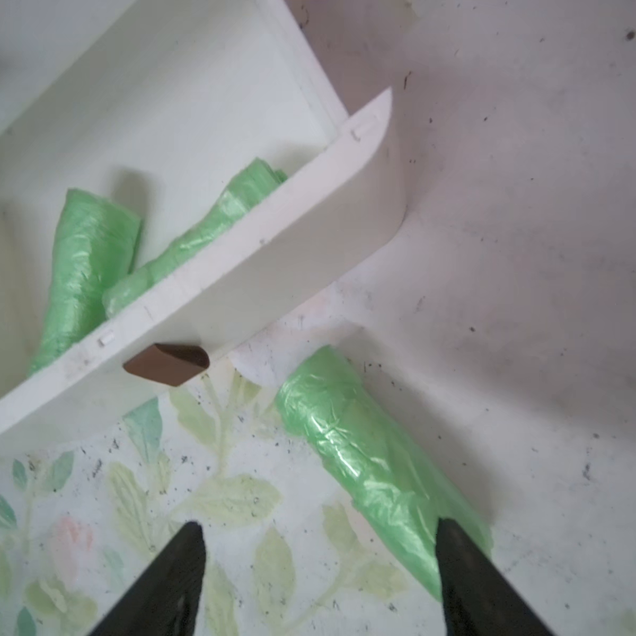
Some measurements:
the open bottom drawer at (258, 258) distance to camera = 13.2 cm
Wrist image vertical direction from the gripper axis for the open bottom drawer at (258, 258) = up
hand lateral shift for the green roll at (358, 457) = right 1.6 cm
L/R of the open bottom drawer at (258, 258) w.r.t. gripper = left
the green roll at (358, 457) forward distance from tips along the approach axis = 5.1 cm
